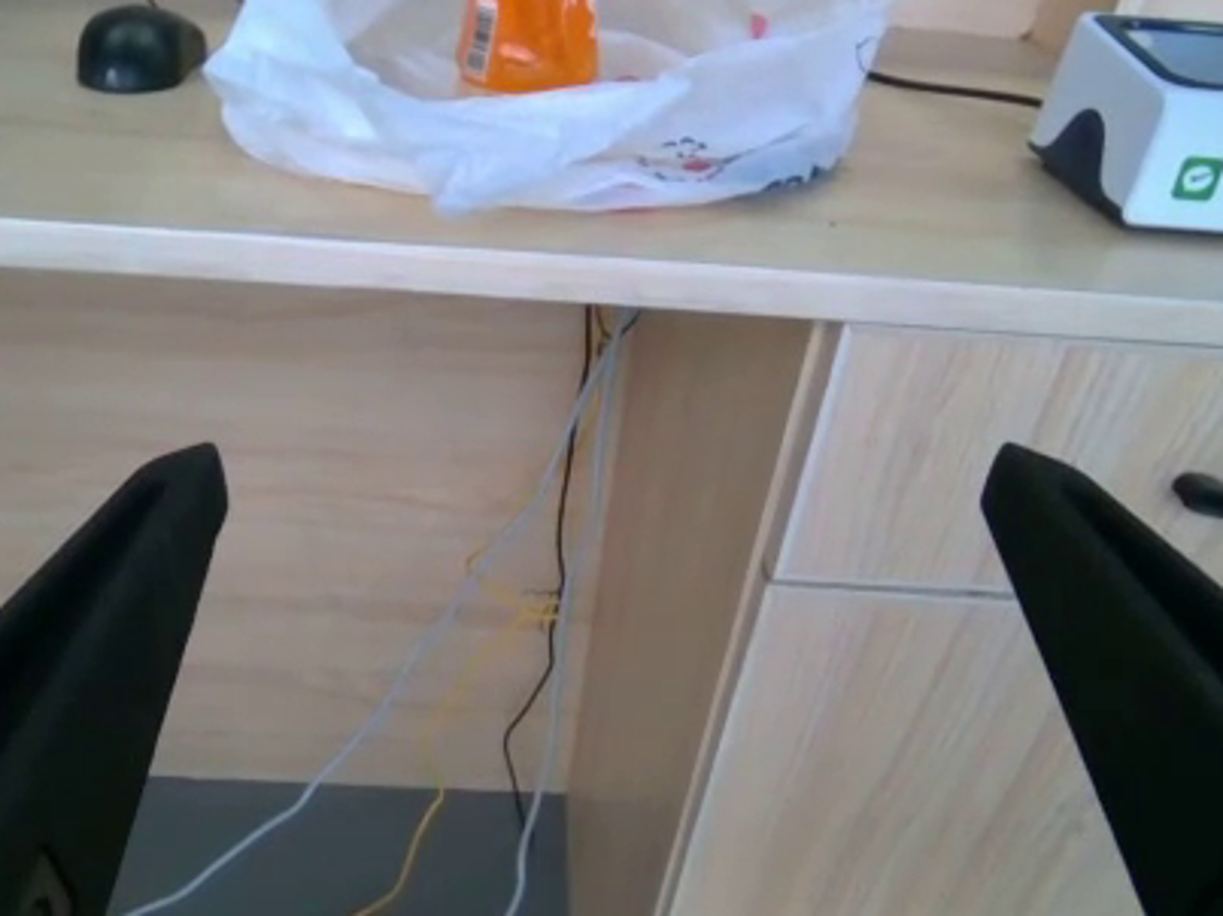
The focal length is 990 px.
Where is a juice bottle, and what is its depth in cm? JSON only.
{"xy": [529, 47], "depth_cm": 46.1}
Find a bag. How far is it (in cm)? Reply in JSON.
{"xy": [711, 119], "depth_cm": 38.9}
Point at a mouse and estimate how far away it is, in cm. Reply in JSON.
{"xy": [147, 47], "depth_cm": 49.5}
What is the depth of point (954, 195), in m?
0.446
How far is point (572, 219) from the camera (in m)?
0.399
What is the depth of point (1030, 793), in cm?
56.4
